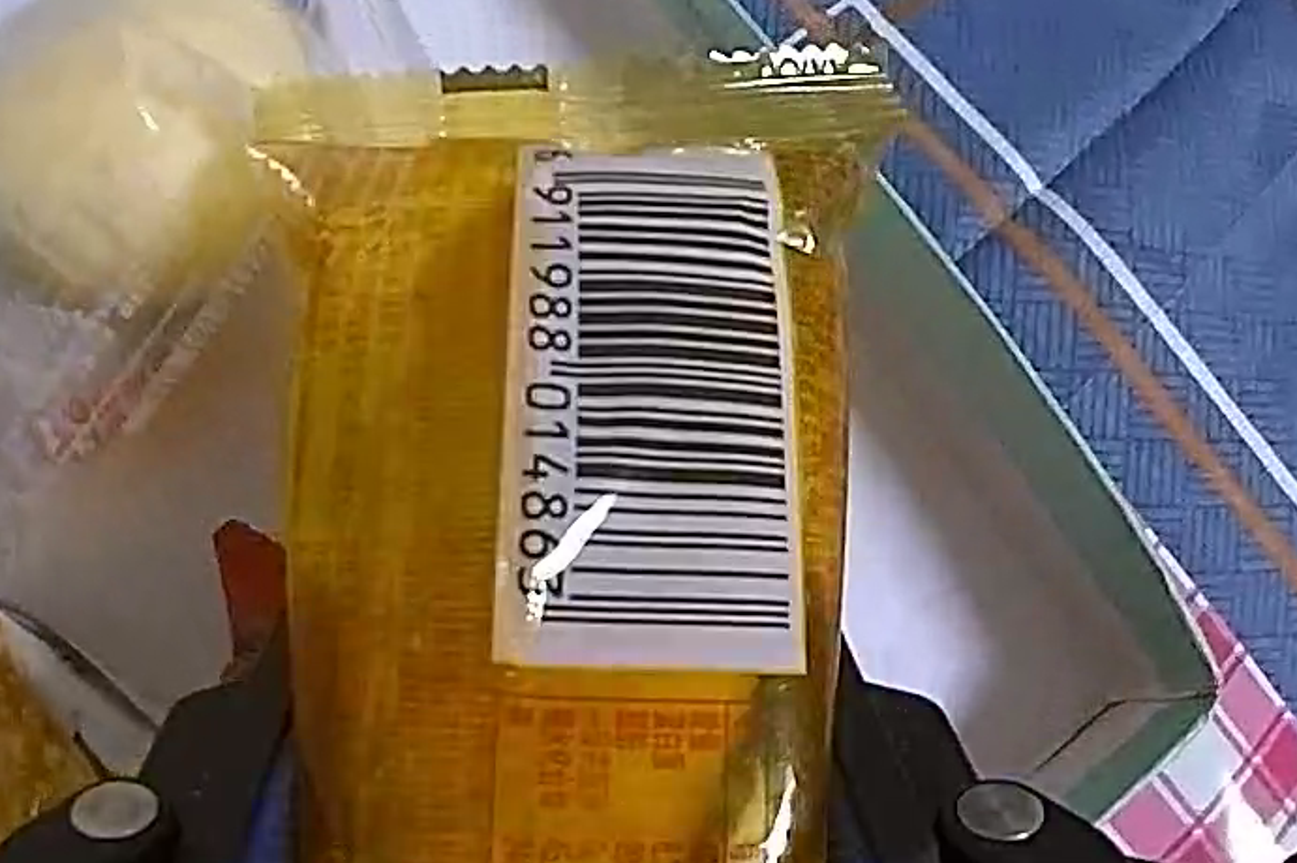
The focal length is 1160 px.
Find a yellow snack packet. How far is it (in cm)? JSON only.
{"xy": [569, 378], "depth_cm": 9.5}
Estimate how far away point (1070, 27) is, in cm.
19.5
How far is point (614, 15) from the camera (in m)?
0.187
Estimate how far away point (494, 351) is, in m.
0.099
